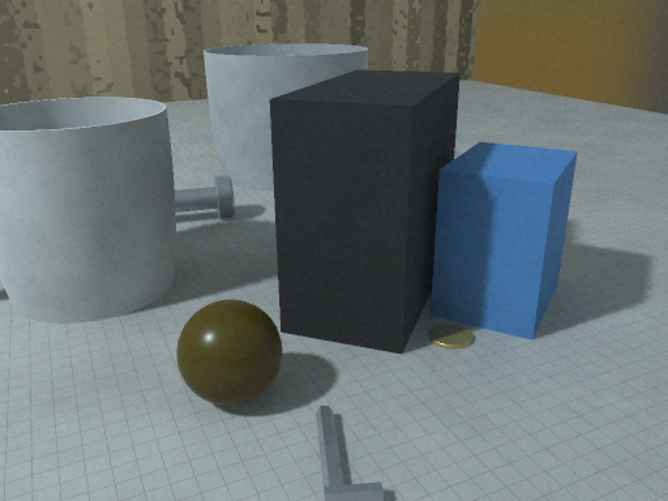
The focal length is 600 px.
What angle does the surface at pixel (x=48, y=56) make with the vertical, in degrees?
~0 degrees
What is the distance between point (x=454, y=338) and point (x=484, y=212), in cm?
~6 centimeters
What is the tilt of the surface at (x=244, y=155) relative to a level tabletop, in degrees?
~84 degrees
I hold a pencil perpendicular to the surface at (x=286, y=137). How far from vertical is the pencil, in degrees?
~90 degrees
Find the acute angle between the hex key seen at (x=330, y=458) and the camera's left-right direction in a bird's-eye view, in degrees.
~85 degrees
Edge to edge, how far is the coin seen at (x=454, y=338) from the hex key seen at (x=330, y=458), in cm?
~7 centimeters
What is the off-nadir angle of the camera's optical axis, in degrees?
~67 degrees
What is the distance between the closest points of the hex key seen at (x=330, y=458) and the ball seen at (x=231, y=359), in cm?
~2 centimeters
